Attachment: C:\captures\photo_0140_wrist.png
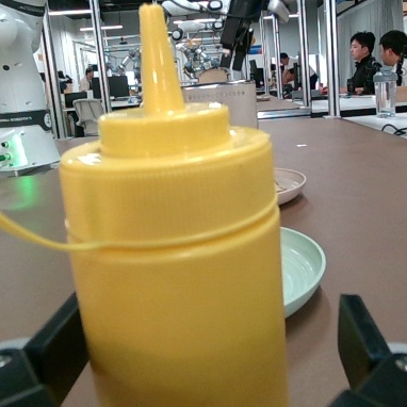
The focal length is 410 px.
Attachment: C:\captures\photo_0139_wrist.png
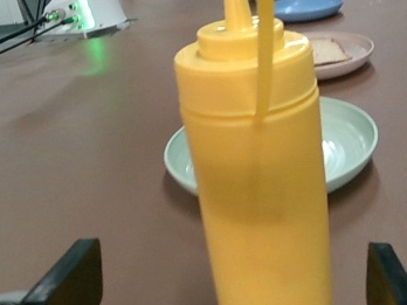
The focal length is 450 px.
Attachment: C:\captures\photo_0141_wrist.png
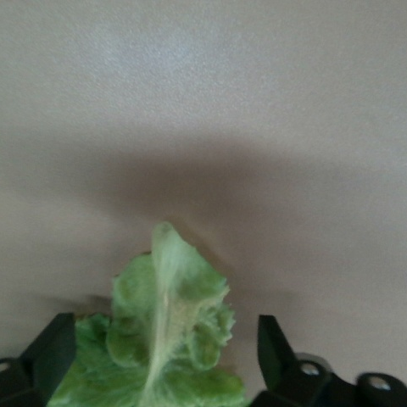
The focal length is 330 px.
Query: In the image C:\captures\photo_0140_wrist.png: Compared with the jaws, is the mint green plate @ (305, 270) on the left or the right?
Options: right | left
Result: right
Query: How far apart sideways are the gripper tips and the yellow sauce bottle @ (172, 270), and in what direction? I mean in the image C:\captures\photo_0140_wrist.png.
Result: 0.8 cm left
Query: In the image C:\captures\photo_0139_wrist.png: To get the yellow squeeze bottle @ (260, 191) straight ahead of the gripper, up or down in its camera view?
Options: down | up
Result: up
